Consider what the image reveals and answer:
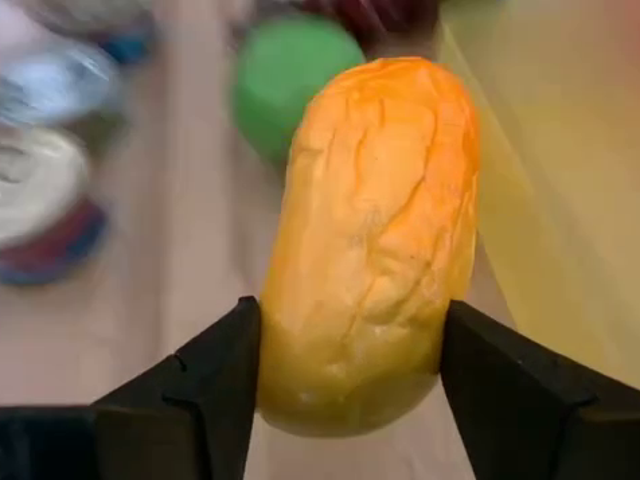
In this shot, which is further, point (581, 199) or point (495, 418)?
point (581, 199)

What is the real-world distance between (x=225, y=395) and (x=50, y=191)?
0.657 ft

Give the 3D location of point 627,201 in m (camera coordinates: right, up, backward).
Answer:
(0.181, 0.023, -0.260)

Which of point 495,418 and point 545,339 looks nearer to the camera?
point 495,418

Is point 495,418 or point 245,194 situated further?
point 245,194

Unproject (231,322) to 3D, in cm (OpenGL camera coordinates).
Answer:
(-1.8, -1.7, -8.9)

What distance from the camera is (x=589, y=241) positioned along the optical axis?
0.804 feet

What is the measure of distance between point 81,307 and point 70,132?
112 mm

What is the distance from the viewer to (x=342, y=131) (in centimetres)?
10.8

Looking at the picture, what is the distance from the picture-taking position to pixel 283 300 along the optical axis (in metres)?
0.096

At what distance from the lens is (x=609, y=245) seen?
244 mm

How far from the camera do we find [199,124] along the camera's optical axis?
30.0 centimetres

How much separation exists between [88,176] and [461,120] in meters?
0.198

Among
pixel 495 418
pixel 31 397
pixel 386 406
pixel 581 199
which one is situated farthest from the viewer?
pixel 581 199

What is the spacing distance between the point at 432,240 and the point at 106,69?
10.57 inches

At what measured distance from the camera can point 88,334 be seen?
0.717ft

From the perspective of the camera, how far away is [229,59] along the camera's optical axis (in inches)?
13.30

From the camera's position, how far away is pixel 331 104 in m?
0.114

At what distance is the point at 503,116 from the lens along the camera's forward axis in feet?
0.980

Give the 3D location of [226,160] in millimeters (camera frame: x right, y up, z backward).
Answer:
(-61, 52, -281)

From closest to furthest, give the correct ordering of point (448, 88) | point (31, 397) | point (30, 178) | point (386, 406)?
point (386, 406) < point (448, 88) < point (31, 397) < point (30, 178)

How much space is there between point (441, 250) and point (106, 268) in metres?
0.203

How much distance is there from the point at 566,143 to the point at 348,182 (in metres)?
0.243
